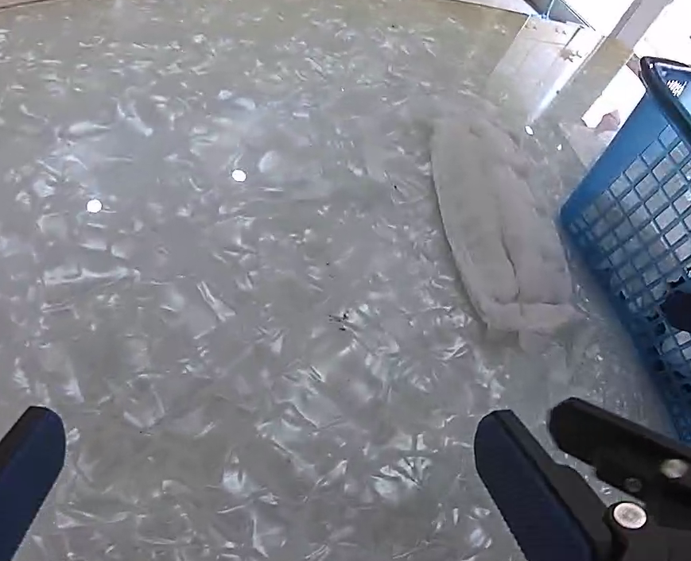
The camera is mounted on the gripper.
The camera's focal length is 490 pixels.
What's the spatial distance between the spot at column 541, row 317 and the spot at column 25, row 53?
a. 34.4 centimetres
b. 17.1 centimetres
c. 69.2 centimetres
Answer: a. 34.4 centimetres
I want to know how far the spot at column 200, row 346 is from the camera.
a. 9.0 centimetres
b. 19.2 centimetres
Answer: b. 19.2 centimetres
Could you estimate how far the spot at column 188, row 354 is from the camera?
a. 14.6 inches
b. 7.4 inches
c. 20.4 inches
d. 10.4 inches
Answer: b. 7.4 inches
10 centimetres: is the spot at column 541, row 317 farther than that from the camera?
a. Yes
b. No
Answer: a. Yes
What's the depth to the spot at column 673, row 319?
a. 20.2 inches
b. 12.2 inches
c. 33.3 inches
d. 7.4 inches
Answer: d. 7.4 inches
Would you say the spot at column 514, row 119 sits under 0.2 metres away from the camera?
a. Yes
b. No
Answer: b. No
